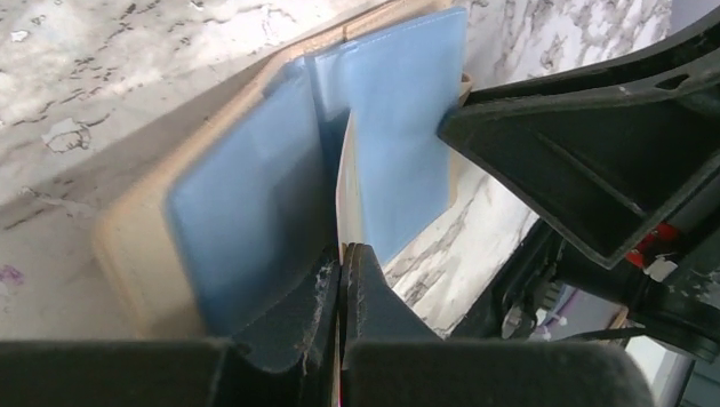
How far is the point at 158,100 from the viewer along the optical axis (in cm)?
11.9

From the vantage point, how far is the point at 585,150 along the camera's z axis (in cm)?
17.4

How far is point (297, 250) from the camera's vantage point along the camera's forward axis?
0.508 ft

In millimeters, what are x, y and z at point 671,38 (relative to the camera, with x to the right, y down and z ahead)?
(117, -62, 180)

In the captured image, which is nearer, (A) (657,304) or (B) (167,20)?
(B) (167,20)

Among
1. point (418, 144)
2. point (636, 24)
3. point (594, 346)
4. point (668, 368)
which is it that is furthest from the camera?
point (668, 368)

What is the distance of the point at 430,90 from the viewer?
0.608 feet

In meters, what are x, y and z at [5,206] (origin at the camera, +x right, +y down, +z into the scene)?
(-0.072, 0.001, 0.102)

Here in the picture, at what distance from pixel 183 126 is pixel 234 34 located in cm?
2.7

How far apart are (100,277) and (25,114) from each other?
0.042 m

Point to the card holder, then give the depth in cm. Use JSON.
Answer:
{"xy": [249, 198], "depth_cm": 13.4}

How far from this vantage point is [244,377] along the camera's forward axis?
3.9 cm

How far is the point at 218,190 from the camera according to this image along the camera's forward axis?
126mm

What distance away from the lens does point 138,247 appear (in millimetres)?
116

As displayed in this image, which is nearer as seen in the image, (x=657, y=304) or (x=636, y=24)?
(x=657, y=304)

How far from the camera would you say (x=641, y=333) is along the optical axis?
330 mm

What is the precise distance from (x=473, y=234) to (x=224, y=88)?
0.614 ft

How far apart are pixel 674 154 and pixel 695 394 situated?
2548mm
